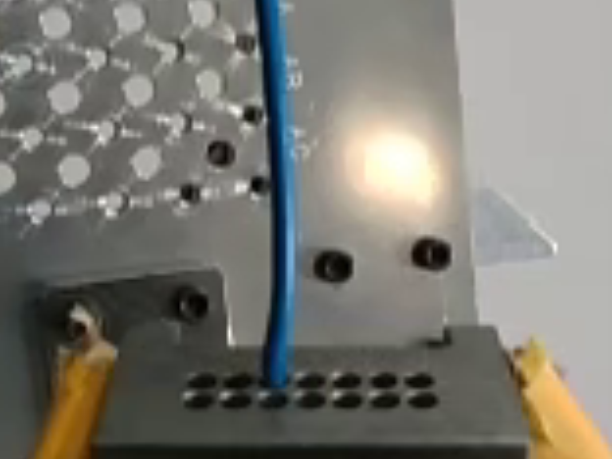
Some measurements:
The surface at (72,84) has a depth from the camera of 31.5 centimeters.
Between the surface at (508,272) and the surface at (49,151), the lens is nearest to the surface at (49,151).
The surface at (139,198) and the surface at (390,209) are 7.2 centimeters apart.
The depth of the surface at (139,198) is 32.2 centimeters.
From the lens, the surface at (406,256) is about 34.0 centimeters away.
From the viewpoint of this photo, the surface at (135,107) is 31.9 centimeters away.
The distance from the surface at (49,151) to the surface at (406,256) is 10.5 centimeters.
